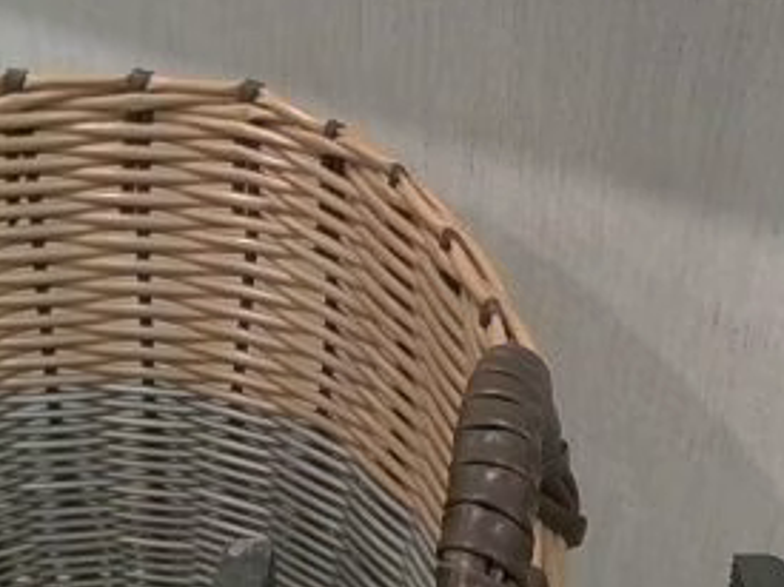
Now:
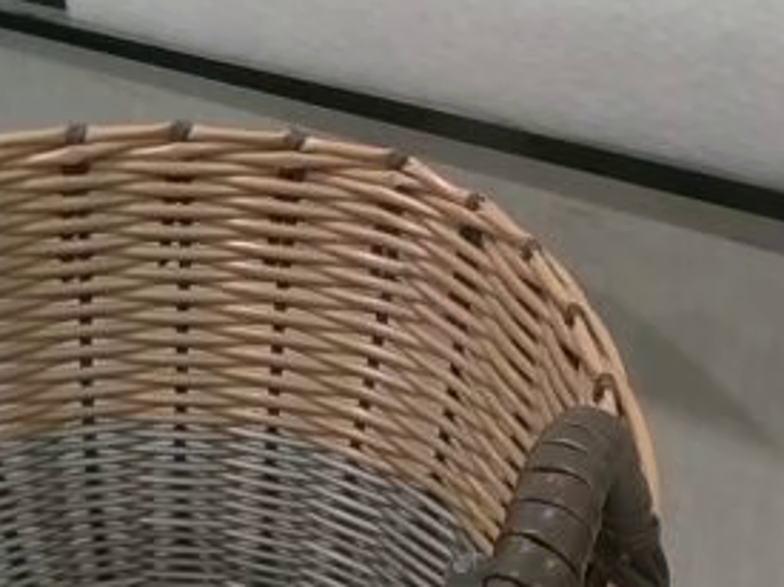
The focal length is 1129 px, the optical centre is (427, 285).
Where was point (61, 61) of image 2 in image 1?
out of view
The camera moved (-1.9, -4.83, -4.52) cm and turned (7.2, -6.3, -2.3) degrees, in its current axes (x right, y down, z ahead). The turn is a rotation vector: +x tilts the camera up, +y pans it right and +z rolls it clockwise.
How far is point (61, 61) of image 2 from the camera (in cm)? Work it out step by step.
Match in image 1: out of view, so can't triangulate
Depth ≈ 69.6 cm
